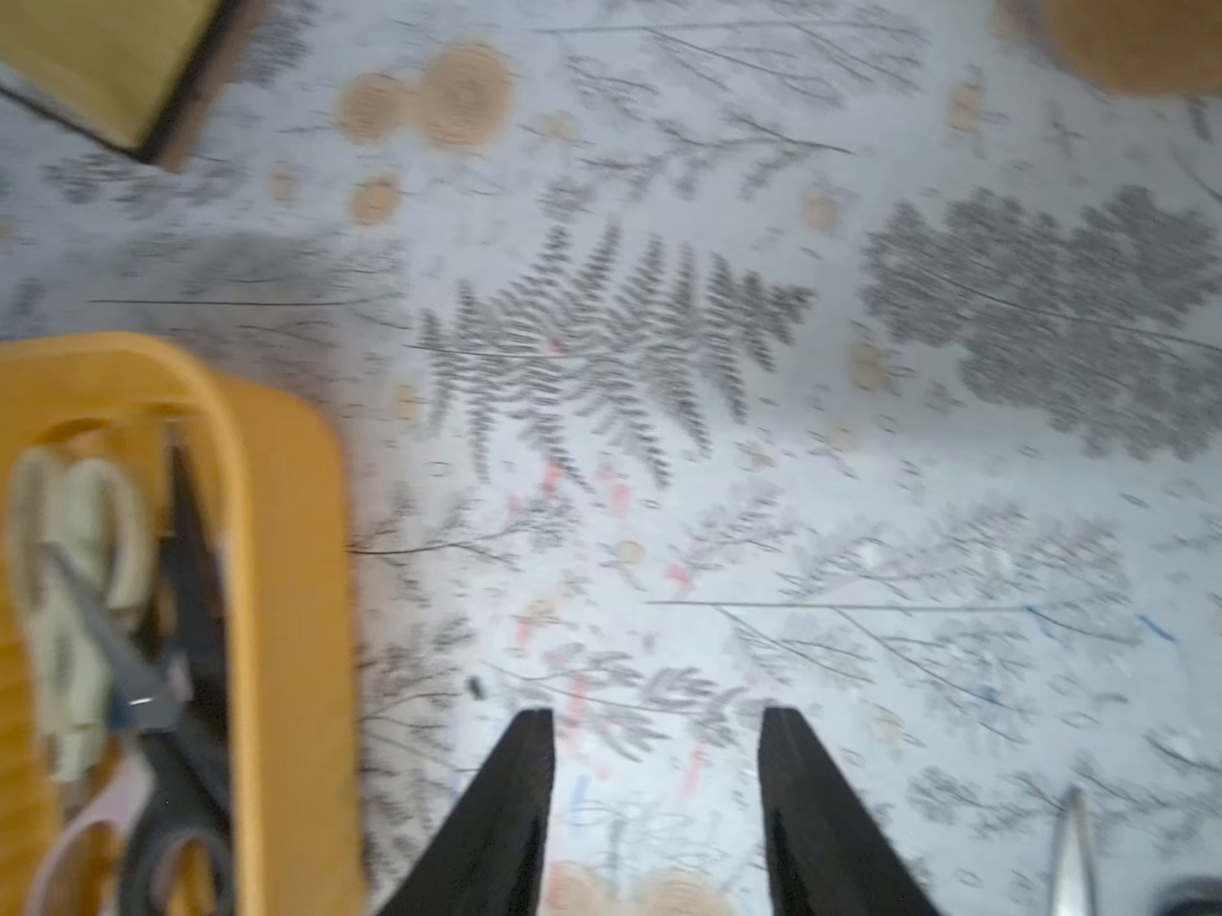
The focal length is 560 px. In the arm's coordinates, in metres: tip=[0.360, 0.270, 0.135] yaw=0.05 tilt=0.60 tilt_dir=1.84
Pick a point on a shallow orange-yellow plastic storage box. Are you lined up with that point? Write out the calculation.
Shallow orange-yellow plastic storage box: at (12, 388)
Where the gripper would land, going straight down: (704, 604)
Error right in the image ~ -0.246 m
Error up in the image ~ 0.071 m
Image right, in the arm's axes = (cos(yaw), sin(yaw)) = (cos(0.05), sin(0.05)) = (0.999, 0.050)
Image up, in the arm's axes = (-sin(yaw), cos(yaw)) = (-0.050, 0.999)
Move = error right * image right + error up * image up = -0.246 * (0.999, 0.050) + 0.071 * (-0.050, 0.999) = (-0.249, 0.059) m
Goal = tip + move = (0.360, 0.270) + (-0.249, 0.059) = (0.111, 0.329) m
Distance to move = sqrt((-0.249)**2 + 0.059**2) = 0.256 m
Lined up (within 0.02 m)? 0.256 >= 0.02, so no
